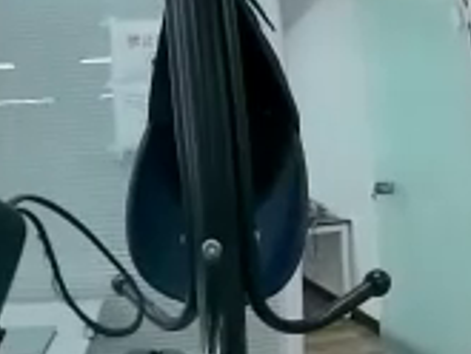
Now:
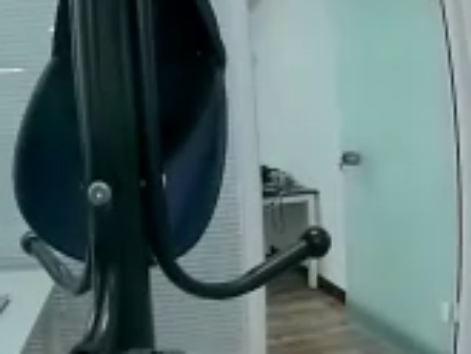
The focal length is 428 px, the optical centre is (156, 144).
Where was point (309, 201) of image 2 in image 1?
[343, 231]
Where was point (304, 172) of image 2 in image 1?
[336, 202]
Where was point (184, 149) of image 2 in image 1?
[267, 205]
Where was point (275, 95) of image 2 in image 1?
[307, 126]
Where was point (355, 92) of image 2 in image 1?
[386, 122]
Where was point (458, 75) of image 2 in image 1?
out of view
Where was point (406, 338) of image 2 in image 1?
out of view
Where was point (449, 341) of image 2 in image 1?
out of view
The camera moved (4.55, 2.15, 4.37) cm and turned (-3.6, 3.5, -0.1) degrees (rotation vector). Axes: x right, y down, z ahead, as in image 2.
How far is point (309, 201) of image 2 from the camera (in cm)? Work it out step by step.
Match in image 1: (343, 231)
Lens distortion: too large to triangulate
Depth ≈ 297.7 cm
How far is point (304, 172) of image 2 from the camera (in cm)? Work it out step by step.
Match in image 1: (336, 202)
Lens distortion: too large to triangulate
Depth ≈ 247.2 cm
